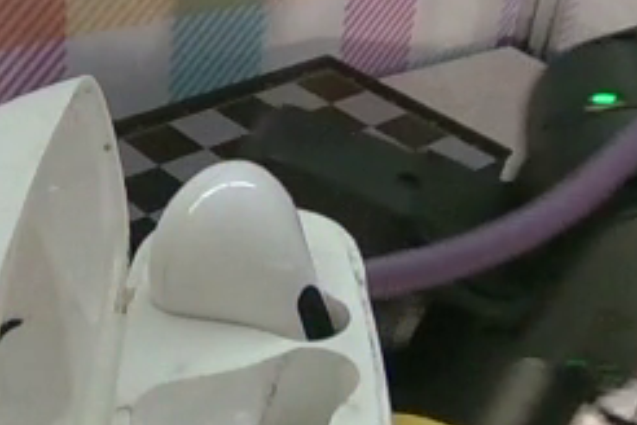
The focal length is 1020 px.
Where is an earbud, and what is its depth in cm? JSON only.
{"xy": [229, 260], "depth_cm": 7.9}
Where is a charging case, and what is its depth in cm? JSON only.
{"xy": [16, 392], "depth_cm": 6.0}
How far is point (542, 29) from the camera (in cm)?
101.6
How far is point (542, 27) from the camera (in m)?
1.014
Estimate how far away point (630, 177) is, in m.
0.241
